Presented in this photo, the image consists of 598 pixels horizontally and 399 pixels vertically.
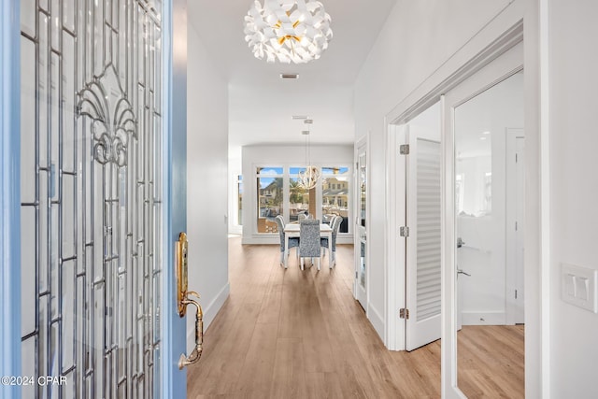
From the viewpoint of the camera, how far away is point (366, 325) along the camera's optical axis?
3479 millimetres

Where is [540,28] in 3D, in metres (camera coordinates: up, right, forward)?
(0.56, 0.79, 1.09)

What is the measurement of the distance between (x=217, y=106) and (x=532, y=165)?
343 cm

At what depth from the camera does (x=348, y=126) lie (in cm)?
736

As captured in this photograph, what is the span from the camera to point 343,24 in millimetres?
2980

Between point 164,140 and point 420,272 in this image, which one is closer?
point 164,140

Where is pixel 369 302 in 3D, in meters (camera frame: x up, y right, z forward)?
(-1.12, 0.77, 3.63)

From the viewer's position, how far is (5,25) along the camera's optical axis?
468mm

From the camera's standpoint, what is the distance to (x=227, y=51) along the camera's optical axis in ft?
11.6

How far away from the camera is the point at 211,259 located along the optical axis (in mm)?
3623

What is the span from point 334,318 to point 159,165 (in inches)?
125

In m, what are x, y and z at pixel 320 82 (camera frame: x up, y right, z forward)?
(1.57, 0.28, 4.48)

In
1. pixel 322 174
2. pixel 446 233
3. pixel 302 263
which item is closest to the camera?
pixel 446 233

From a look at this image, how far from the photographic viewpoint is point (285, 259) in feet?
21.5

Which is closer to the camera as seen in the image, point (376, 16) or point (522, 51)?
point (522, 51)

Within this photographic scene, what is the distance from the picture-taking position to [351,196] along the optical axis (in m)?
10.2

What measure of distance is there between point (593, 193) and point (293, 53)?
1.75 m

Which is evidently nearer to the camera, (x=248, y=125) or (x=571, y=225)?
(x=571, y=225)

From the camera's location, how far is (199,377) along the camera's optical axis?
7.98ft

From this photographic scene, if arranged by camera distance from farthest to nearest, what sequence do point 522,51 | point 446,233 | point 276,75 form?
1. point 276,75
2. point 446,233
3. point 522,51

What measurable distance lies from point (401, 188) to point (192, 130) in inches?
75.2

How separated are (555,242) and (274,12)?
1719 mm

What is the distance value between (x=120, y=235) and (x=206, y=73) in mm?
3019
